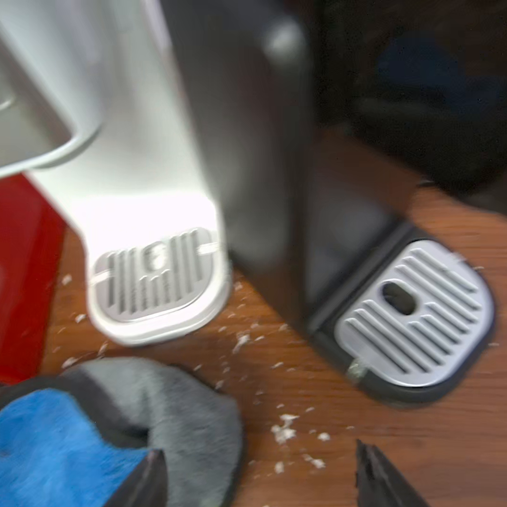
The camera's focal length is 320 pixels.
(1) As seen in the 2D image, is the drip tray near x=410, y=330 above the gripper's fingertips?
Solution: yes
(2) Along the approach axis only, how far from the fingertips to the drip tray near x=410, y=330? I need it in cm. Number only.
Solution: 11.0
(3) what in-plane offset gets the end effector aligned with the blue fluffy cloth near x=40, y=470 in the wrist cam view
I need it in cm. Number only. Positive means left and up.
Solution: 11.9, -7.8
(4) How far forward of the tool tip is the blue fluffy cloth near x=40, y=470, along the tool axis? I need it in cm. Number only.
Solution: 5.2
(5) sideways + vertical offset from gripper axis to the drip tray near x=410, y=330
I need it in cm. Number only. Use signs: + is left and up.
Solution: -10.1, -2.8
